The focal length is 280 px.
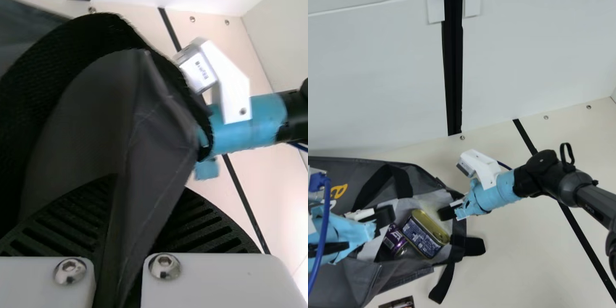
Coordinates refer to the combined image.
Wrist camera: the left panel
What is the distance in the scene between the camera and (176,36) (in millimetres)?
557

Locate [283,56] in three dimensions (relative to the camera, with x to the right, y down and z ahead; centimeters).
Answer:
(32.2, -24.3, 69.9)

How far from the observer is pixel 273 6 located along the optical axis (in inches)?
26.98

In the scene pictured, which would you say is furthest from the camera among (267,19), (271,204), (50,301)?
(267,19)

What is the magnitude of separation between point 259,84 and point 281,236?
367 millimetres

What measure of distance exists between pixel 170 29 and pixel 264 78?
31.6 cm

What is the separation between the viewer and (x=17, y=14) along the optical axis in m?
0.365

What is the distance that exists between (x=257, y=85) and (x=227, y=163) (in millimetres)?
266

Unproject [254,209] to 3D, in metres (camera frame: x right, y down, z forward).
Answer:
(0.199, 0.111, 0.556)

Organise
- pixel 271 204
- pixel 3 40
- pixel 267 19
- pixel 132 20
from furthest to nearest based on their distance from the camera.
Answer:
pixel 267 19 → pixel 271 204 → pixel 132 20 → pixel 3 40

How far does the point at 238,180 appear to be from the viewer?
55.1 centimetres

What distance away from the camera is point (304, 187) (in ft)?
2.300

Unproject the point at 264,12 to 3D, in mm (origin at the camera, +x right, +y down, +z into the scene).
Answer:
(276, -354, 702)

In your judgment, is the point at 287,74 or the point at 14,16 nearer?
the point at 14,16

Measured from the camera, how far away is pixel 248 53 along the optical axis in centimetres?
71.3

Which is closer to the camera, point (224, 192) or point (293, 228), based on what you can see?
point (224, 192)

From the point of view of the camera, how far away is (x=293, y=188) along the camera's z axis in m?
0.668

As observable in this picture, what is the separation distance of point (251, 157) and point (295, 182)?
0.172 metres

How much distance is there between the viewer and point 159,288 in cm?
6.3

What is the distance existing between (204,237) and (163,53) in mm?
481

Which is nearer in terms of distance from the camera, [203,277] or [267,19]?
[203,277]

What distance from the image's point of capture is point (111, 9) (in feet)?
1.552

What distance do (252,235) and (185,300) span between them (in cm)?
51.7
